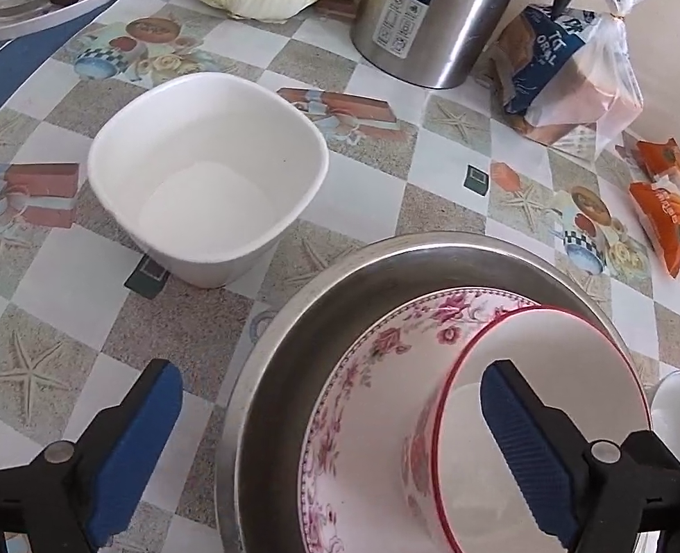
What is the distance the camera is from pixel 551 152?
14.37 inches

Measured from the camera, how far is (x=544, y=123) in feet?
1.074

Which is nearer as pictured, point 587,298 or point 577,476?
point 577,476

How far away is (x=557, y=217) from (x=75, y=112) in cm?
38.8

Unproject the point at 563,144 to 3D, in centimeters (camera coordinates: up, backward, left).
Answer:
(12.4, -35.8, -21.8)

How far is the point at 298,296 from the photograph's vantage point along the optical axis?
0.171 metres

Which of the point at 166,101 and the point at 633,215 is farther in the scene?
the point at 633,215

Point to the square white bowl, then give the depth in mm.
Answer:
[209, 173], 254 mm

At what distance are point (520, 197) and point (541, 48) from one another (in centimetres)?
13.9

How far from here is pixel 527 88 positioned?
318 millimetres

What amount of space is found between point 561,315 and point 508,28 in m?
0.326

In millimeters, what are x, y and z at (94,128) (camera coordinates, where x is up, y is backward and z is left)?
(100, -247, 170)

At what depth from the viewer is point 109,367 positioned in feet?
0.629

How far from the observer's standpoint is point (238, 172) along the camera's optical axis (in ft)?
0.845

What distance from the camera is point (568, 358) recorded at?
0.165 meters

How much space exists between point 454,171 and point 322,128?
0.105m

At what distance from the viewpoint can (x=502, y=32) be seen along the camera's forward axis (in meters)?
0.356

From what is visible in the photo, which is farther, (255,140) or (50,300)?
(255,140)
